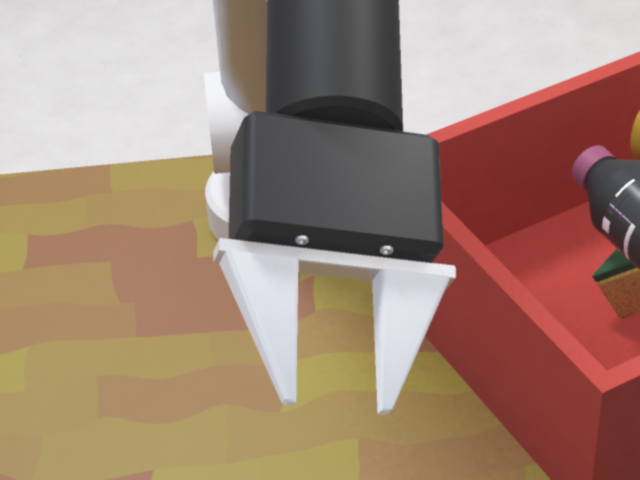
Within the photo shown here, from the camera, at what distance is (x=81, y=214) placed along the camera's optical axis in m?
1.24

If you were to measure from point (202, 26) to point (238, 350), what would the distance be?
1.51m

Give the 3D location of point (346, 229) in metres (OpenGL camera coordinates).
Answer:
(0.010, 0.004, -0.609)

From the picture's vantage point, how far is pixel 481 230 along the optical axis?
1.18m

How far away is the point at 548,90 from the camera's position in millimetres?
1139

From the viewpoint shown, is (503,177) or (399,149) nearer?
(399,149)

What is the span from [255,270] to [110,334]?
21.93 inches

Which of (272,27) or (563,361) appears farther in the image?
(563,361)

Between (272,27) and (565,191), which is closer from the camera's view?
(272,27)

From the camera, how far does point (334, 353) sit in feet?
3.67

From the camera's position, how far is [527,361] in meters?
0.99

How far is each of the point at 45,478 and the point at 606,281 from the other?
405 mm

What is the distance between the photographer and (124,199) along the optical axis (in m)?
1.25

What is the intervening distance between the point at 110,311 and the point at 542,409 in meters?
0.34

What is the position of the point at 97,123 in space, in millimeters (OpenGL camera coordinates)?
(-336, 176, -2390)

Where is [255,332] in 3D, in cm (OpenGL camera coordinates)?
(-2.4, -3.5, -59.6)

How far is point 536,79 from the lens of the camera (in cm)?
243.0

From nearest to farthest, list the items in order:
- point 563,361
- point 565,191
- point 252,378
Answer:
point 563,361, point 252,378, point 565,191

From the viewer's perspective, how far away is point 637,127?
1094 millimetres

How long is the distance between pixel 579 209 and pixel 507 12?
1.40 meters

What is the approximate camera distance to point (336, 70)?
62.8cm

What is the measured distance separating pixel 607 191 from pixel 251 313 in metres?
0.50

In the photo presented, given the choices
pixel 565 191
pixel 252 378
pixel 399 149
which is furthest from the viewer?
pixel 565 191
